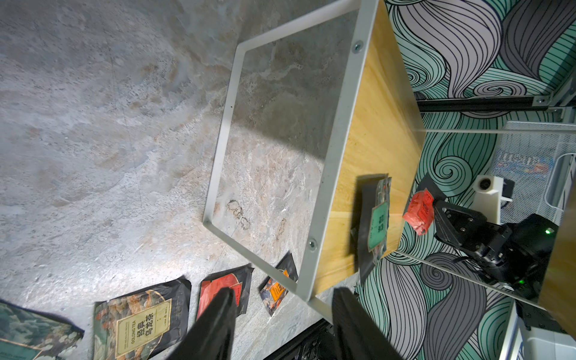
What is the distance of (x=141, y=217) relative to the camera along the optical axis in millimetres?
197

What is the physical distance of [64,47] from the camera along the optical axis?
0.142 meters

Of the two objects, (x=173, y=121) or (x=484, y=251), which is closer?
(x=173, y=121)

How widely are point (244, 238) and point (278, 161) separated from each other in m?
0.123

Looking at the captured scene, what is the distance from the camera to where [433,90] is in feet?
2.269

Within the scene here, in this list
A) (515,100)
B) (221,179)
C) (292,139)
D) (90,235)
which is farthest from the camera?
(515,100)

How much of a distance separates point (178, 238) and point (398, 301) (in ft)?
2.725

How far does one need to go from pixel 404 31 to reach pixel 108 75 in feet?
2.032

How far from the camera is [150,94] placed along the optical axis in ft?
0.605

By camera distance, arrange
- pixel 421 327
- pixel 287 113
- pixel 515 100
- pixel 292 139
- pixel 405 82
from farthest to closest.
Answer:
pixel 421 327 > pixel 515 100 > pixel 292 139 > pixel 287 113 > pixel 405 82

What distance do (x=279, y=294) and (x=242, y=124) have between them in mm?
299

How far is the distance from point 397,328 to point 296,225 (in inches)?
26.44

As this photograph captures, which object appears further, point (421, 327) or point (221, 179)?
point (421, 327)

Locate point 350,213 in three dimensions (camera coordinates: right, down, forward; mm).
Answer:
(53, 23, 161)

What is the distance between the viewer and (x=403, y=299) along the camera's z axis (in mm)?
738

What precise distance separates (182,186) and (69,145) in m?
0.091

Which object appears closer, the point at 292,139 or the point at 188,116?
the point at 188,116

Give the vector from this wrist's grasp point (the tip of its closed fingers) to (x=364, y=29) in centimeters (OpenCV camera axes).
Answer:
(5.1, -14.3, 3.4)

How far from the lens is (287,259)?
1.279 ft

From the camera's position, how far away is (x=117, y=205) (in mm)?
182

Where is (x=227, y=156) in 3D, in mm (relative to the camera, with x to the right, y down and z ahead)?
(-71, -32, 255)

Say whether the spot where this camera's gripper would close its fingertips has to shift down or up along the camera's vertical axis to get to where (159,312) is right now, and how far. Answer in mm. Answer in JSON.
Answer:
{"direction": "down", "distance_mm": 86}

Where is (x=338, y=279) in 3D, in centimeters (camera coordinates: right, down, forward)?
(4.6, 7.6, 17.1)

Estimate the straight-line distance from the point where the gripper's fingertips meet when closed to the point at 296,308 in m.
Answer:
0.423

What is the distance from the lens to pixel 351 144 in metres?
0.137

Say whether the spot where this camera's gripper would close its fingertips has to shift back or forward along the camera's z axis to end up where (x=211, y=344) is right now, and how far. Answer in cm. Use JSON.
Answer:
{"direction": "back", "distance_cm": 2.9}

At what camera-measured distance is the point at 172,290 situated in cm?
23.3
